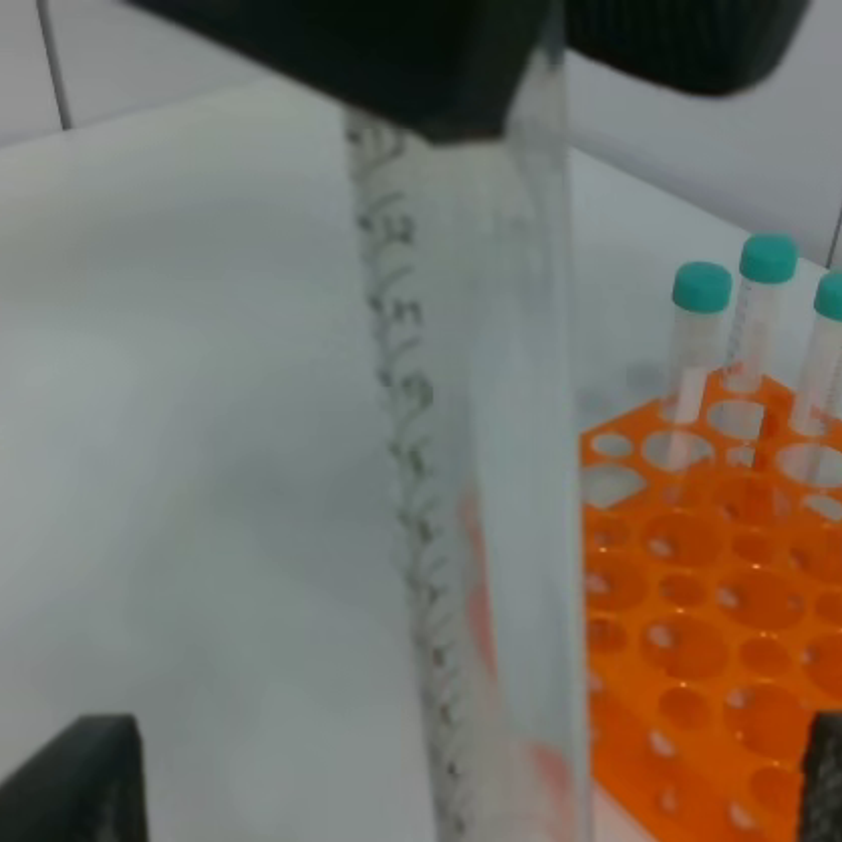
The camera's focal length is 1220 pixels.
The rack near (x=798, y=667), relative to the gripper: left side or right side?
right

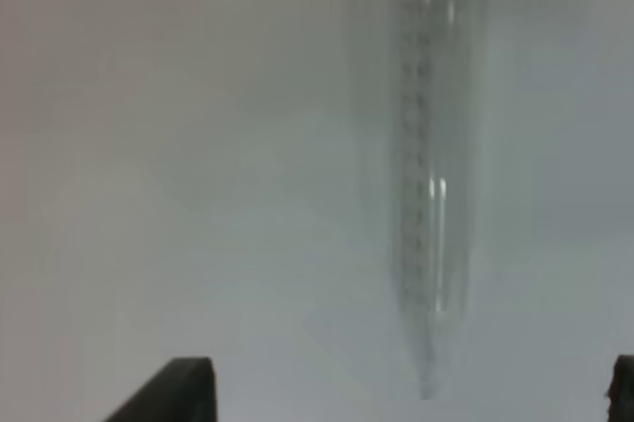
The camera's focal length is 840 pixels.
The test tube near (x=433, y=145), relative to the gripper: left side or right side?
right

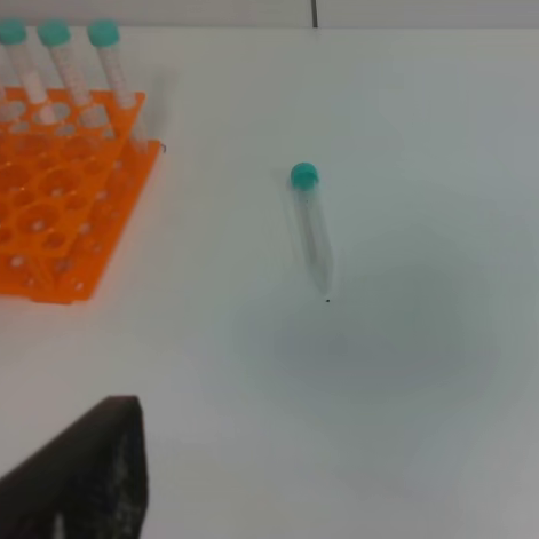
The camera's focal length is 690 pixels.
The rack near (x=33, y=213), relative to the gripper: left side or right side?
left

